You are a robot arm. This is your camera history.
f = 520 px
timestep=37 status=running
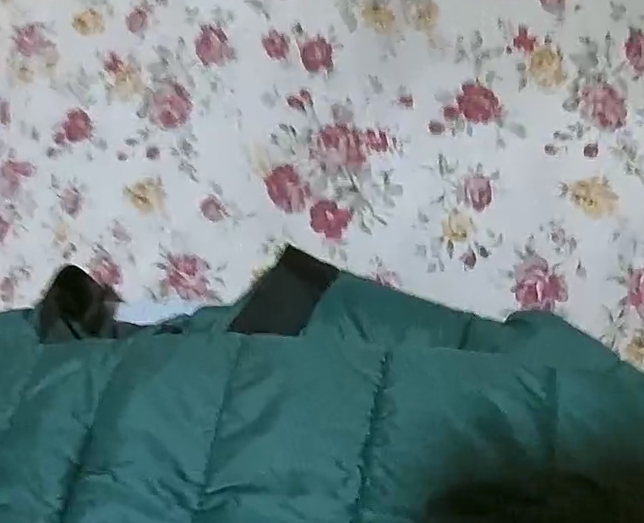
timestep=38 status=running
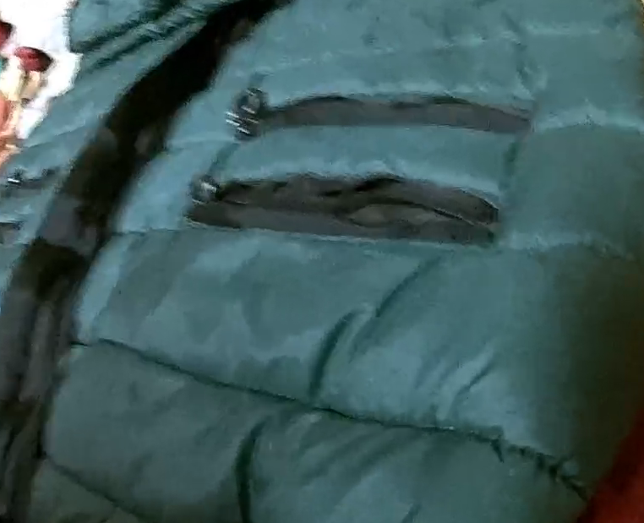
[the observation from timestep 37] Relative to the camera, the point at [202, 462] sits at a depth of 15.2 cm.
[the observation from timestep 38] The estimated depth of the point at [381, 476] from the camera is 9.1 cm.
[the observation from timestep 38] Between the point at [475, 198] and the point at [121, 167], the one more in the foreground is the point at [475, 198].
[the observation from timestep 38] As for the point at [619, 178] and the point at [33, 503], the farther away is the point at [33, 503].
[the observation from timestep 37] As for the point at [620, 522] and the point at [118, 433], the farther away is the point at [118, 433].
